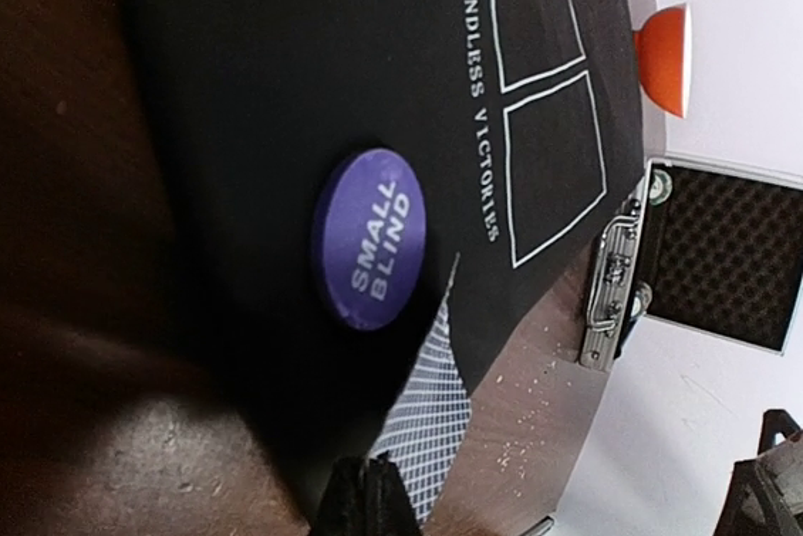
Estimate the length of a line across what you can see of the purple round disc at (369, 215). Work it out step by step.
Physical span ~ 4.5 cm
Endpoints: (369, 151), (369, 330)
Apparent span = 330 - 151 = 179 px
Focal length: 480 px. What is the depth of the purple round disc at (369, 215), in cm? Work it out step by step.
Depth = focal length * physical span / apparent span = 480 * 4.5 / 179 = 12.1 cm
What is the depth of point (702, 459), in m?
0.605
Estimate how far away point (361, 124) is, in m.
0.114
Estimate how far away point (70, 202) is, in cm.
6.9
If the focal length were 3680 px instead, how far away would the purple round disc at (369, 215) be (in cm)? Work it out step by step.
Depth = focal length * physical span / apparent span = 3680 * 4.5 / 179 = 92.5 cm
